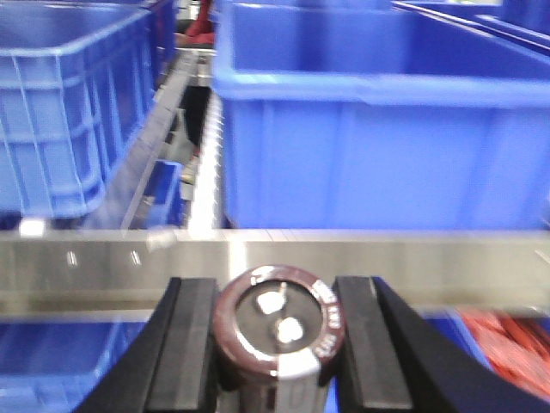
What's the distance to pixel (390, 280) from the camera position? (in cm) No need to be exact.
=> 44 cm
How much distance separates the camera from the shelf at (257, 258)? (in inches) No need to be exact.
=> 17 in
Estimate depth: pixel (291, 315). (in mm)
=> 90 mm
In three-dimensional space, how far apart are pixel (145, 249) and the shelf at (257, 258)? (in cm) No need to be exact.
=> 11 cm
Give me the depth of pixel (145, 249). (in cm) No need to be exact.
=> 42 cm
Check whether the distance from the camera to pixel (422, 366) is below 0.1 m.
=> Yep
